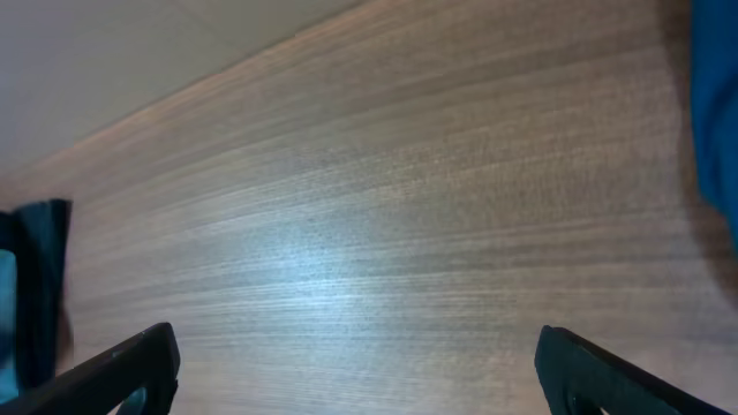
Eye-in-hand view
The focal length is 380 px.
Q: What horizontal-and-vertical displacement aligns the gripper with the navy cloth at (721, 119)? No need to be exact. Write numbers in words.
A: eighteen centimetres right, three centimetres up
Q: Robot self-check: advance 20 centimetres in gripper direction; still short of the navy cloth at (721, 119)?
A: nope
